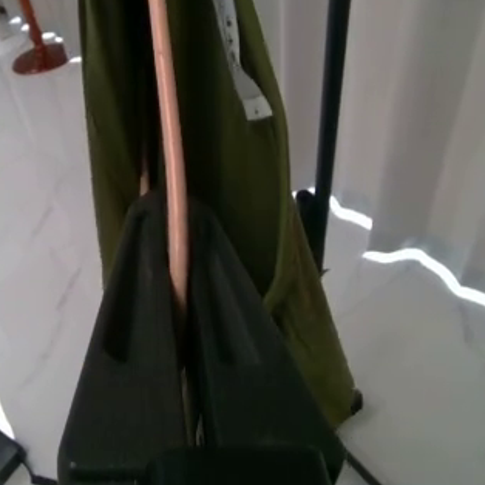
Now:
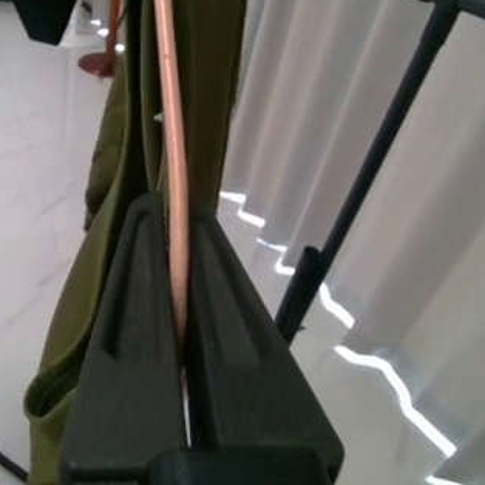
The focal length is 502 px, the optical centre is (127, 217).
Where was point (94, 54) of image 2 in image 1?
[25, 54]
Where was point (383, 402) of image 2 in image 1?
[430, 288]
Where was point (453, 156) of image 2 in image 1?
[412, 25]
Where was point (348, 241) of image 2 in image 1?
[339, 145]
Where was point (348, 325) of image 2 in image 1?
[367, 227]
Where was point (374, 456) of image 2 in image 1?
[442, 347]
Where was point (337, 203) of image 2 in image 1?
[314, 111]
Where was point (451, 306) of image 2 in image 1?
[465, 173]
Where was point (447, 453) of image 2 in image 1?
out of view
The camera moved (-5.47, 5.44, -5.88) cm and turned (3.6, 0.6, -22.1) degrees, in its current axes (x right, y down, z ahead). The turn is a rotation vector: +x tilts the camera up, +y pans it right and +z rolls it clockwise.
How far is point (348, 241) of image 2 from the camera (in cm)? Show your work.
Match in image 1: (339, 145)
Lens distortion: small
With the camera's turn undone = (339, 145) rotated by (-3.6, -0.6, 22.1) degrees = (338, 260)
Disparity in y = 260 − 241 = 19 px
Pixels from centre = 260 − 217 = 43 px
Depth = (focal length × move down − pixels from centre × move ahead) / disparity = (502 × 5.44 − 43 × (-5.88)) / 19 = (2730.88 − (-252.84)) / 19 = 2983.72 / 19 = 157.0 cm
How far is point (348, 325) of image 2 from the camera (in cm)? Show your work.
Match in image 1: (367, 227)
Lens distortion: small
With the camera's turn undone = (367, 227) rotated by (-3.6, -0.6, 22.1) degrees = (335, 347)
Disparity in y = 347 − 325 = 22 px
Pixels from centre = 347 − 217 = 130 px
Depth = (focal length × move down − pixels from centre × move ahead) / disparity = (502 × 5.44 − 130 × (-5.88)) / 22 = (2730.88 − (-764.4)) / 22 = 3495.28 / 22 = 158.9 cm
